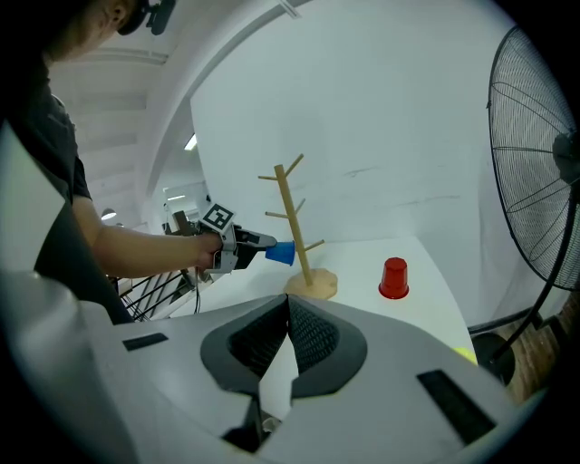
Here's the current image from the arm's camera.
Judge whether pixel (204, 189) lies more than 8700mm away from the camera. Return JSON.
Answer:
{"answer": false}
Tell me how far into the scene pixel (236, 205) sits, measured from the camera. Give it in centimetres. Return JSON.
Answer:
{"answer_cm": 86.1}
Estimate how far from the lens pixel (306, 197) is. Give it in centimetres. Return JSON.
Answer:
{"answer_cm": 61.9}
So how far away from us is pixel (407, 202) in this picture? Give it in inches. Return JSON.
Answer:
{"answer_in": 16.6}
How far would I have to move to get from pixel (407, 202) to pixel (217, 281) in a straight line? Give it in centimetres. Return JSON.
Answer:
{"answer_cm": 86.2}
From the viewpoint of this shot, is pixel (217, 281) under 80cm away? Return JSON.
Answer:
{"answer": true}
